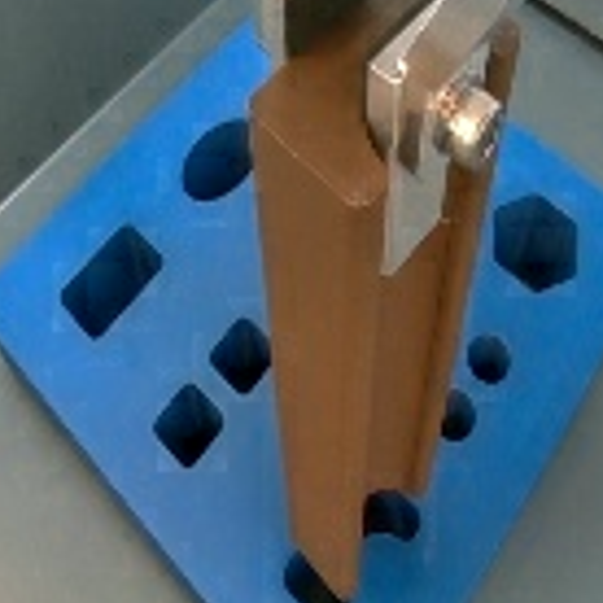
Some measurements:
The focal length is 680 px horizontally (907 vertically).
1. Depth estimate for the surface at (474, 364), please. I need it in mm.
306 mm
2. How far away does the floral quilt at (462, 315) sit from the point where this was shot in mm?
This photo doesn't show any floral quilt.
3. Point to the board.
(159, 334)
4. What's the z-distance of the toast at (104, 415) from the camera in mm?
No toast in view, so I can't say.
5. Looking at this photo, what's the depth of the surface at (207, 517) in mm?
265 mm
6. What depth would a depth sensor at the camera report for the bar at (356, 343) in mm?
147 mm
